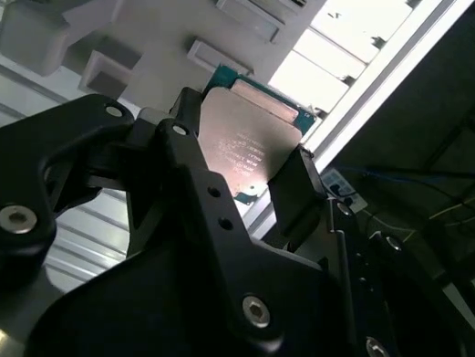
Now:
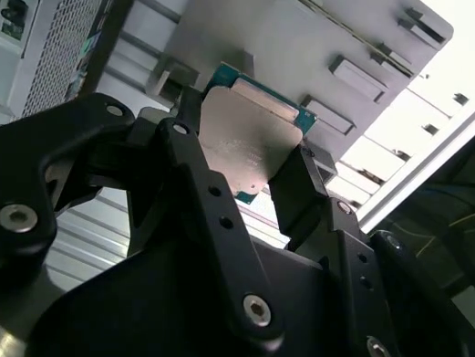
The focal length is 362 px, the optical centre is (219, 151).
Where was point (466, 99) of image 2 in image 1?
[383, 43]
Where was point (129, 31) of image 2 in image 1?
out of view
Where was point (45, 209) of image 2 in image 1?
on the gripper
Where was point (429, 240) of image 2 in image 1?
[409, 234]
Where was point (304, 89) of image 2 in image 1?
[191, 28]
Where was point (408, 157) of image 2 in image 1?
[326, 115]
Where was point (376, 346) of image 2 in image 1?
on the gripper
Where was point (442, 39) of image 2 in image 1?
out of view
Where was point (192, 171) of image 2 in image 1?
on the gripper
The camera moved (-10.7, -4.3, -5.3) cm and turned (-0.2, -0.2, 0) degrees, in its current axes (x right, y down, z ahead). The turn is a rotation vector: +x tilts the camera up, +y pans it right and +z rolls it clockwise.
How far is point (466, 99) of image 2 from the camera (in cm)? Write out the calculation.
In image 1: (383, 43)
Lens distortion: small
With the camera's turn undone = (383, 43) rotated by (0.2, 0.2, 0) degrees = (385, 41)
Shift in x = 385 - 466 = -81 px
Pixels from centre = 385 - 219 = 166 px
Depth = (focal length * move right - pixels from centre * move ahead) / shift = (362 * (-10.7) - 166 * (-5.3)) / (-81) = (-3873.4 - (-879.8)) / (-81) = -2993.6 / (-81) = 37.0 cm
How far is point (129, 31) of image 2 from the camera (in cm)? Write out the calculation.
In image 1: out of view, so can't triangulate
Depth by eye ~ 34.0 cm
